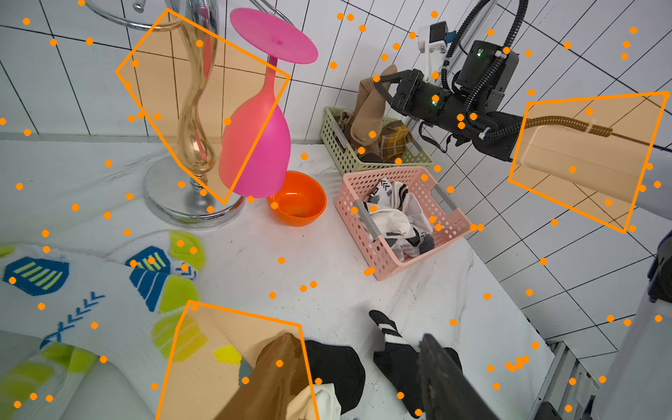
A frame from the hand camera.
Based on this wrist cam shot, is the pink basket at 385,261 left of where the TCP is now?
no

